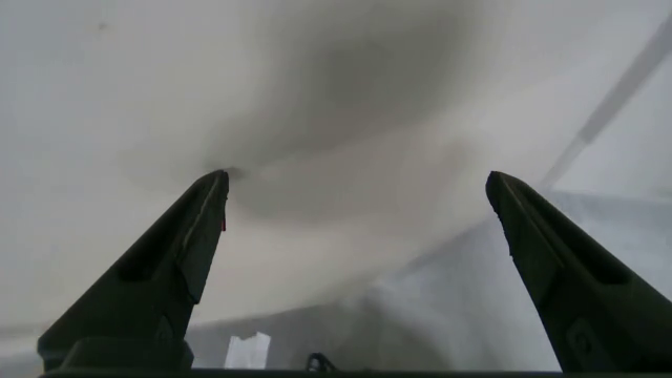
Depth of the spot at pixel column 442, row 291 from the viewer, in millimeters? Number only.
679
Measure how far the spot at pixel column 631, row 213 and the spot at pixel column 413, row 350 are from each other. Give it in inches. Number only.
18.3
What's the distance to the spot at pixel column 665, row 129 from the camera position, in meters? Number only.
0.334
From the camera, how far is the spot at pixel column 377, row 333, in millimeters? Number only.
705
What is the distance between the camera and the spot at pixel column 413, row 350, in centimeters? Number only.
67.2
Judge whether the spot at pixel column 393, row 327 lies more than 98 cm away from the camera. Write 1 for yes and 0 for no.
0
